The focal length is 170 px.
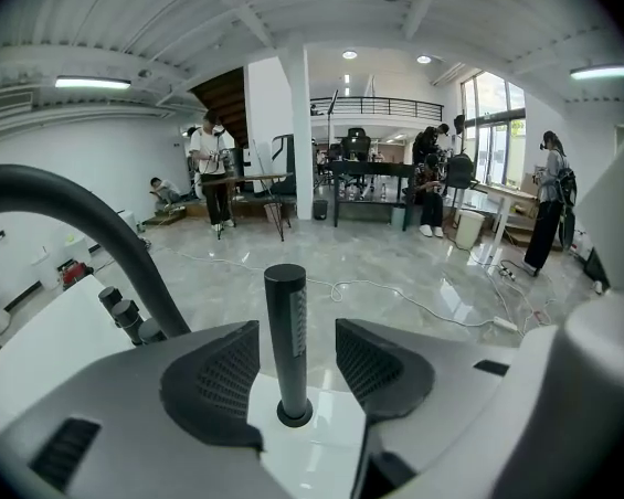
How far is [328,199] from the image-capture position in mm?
2755

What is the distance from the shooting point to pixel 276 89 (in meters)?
2.29

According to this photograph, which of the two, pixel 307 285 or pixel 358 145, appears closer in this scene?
pixel 307 285

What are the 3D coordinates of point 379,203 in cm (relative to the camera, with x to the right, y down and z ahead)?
(91.4, -61.0, 213.4)

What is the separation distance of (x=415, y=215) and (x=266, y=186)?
101.46 inches

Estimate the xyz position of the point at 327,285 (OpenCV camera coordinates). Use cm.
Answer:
(12.0, 27.6, 127.0)

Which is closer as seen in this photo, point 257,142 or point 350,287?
point 350,287

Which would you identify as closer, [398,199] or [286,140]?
[398,199]

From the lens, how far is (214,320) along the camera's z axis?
947 mm

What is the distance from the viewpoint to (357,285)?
126.0cm

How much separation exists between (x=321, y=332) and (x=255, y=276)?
0.75 m

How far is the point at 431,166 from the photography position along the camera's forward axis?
75.54 inches

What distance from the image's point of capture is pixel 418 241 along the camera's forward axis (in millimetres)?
1915

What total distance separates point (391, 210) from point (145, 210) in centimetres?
512.0

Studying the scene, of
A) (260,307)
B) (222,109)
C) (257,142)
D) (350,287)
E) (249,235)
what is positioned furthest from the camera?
(222,109)

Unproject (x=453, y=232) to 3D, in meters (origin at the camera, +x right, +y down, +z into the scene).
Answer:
(2.084, -0.227, 2.071)

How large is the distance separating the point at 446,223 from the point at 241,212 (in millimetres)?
3461

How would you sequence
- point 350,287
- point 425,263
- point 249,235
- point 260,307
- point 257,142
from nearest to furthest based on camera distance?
point 260,307 → point 350,287 → point 425,263 → point 249,235 → point 257,142

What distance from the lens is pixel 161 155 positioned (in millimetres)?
2862

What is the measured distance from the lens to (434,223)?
2057mm

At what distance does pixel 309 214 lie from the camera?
2659 mm

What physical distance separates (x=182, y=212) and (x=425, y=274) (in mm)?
4321

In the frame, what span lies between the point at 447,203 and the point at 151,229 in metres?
5.35
